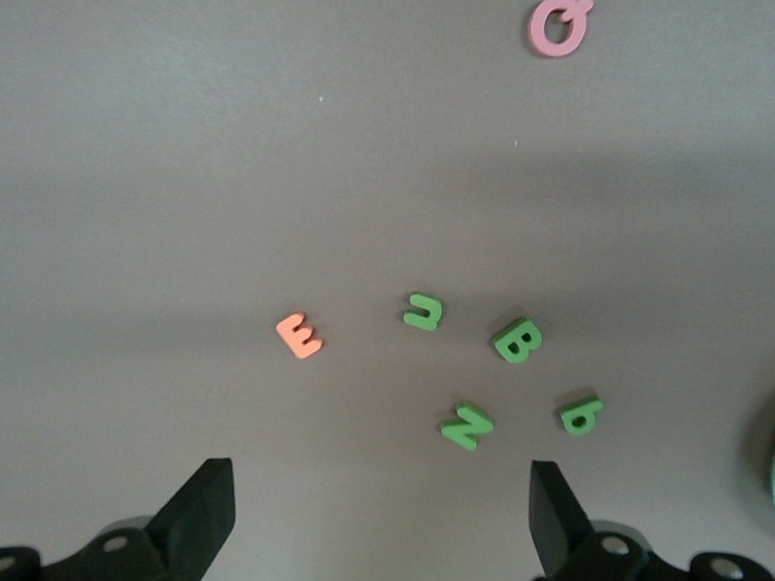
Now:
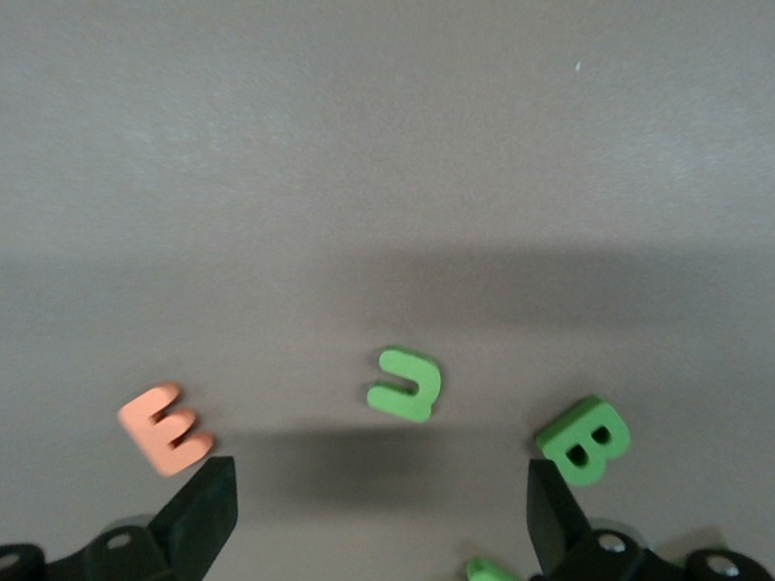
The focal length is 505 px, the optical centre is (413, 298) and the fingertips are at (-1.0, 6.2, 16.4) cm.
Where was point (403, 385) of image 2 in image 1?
[422, 312]
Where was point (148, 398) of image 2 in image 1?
[289, 320]
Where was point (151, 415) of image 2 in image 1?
[292, 328]
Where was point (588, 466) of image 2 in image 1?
[519, 353]
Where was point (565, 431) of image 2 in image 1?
[507, 335]
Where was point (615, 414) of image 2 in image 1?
[534, 327]
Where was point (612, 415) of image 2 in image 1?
[531, 327]
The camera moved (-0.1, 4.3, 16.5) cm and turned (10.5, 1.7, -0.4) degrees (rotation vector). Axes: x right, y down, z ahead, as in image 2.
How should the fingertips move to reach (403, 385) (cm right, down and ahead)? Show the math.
Same point in image 1: (422, 312)
Lens distortion: small
With the camera's turn undone = (422, 312) rotated by (-10.5, -1.7, 0.4) degrees = (407, 406)
Shift in y = 406 - 385 = 21 px
Pixels from centre = 406 - 298 = 108 px
Depth = (focal length * move down - pixels from centre * move ahead) / shift = (505 * 4.3 - 108 * 16.5) / 21 = (2171.5 - 1782) / 21 = 389.5 / 21 = 18.5 cm
Right of the camera = (x - centre x) * depth / focal length = (403 - 413) * 18.5 / 505 = -0.4 cm
Down from the camera = (y - centre y) * depth / focal length = (385 - 298) * 18.5 / 505 = 3.2 cm
From the fingertips = (right, down, depth) - fingertips = (-0.4, 3.2, 18.5) - (-1.0, 6.2, 16.4) = (0.6, -3.0, 2.1) cm
Between the fingers? no
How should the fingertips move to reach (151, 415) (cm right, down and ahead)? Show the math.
Same point in image 1: (292, 328)
Lens distortion: small
With the camera's turn undone = (292, 328) rotated by (-10.5, -1.7, 0.4) degrees = (272, 423)
Shift in x = 272 - 151 = 121 px
Pixels from centre = 272 - 413 = -141 px
Depth = (focal length * move right - pixels from centre * move ahead) / shift = (505 * (-0.1) - (-141) * 16.5) / 121 = (-50.5 - (-2326.5)) / 121 = 2276 / 121 = 18.8 cm
Right of the camera = (x - centre x) * depth / focal length = (151 - 413) * 18.8 / 505 = -9.8 cm
Down from the camera = (y - centre y) * depth / focal length = (415 - 298) * 18.8 / 505 = 4.4 cm
From the fingertips = (right, down, depth) - fingertips = (-9.8, 4.4, 18.8) - (-1.0, 6.2, 16.4) = (-8.8, -1.8, 2.4) cm
Between the fingers? no
